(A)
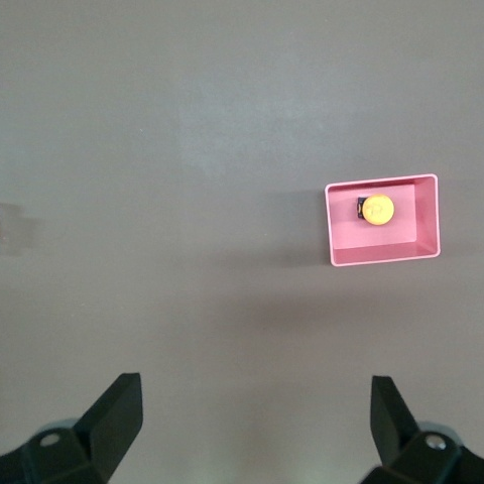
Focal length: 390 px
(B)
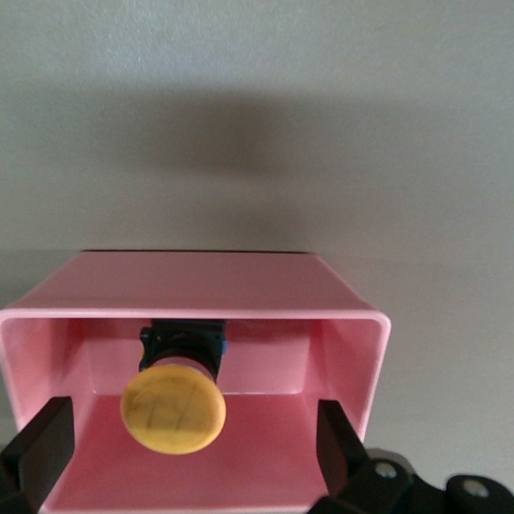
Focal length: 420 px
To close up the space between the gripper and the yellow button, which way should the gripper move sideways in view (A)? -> Right.
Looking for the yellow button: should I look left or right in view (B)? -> Left.
